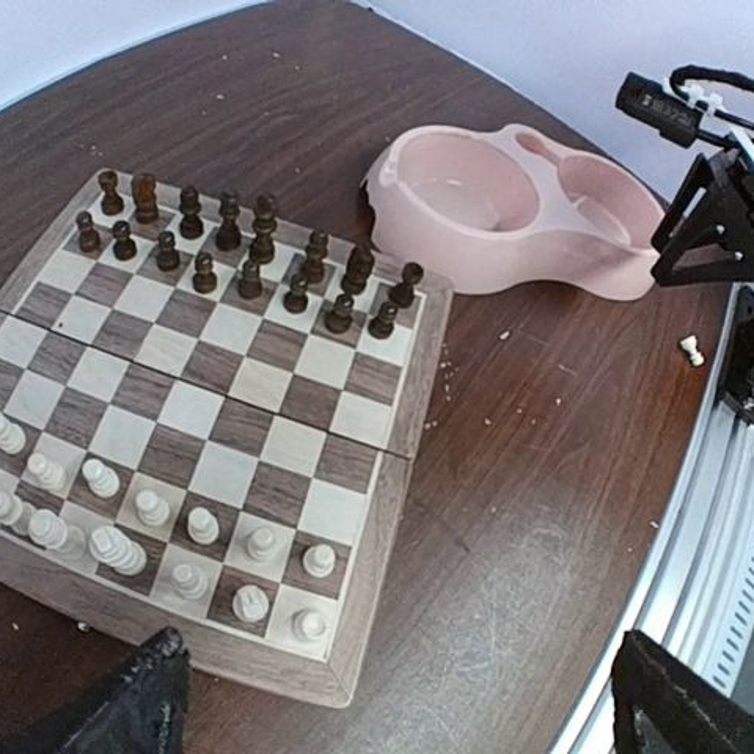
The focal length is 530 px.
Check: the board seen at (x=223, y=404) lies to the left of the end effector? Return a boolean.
true
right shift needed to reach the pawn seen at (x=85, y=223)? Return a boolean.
false
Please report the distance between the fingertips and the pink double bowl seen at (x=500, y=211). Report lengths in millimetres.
429 millimetres
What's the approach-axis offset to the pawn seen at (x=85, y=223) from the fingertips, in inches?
10 inches
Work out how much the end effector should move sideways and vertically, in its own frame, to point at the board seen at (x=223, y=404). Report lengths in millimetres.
100 millimetres to the left / 36 millimetres down
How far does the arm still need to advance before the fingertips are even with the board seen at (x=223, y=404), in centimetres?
19 centimetres
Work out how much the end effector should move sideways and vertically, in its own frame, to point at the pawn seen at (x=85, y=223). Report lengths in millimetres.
204 millimetres to the left / 67 millimetres up
